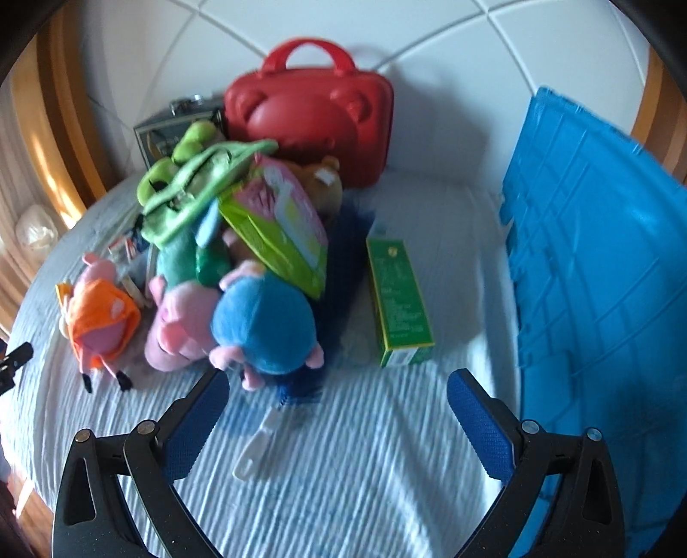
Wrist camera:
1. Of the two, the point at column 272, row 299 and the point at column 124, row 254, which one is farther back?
Looks like the point at column 124, row 254.
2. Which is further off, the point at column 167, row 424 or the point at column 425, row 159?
It would be the point at column 425, row 159.
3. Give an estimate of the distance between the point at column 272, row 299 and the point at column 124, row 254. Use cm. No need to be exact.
Best guess: 38 cm.
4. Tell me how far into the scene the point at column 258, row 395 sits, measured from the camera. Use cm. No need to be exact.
Roughly 26 cm from the viewpoint.
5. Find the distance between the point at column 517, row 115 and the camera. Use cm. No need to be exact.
Around 37 cm.
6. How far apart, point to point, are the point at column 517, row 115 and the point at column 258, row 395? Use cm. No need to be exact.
Estimated: 69 cm.
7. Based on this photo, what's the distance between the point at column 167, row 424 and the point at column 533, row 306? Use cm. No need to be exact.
About 29 cm.
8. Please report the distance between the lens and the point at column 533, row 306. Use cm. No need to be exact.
It's roughly 21 cm from the lens.
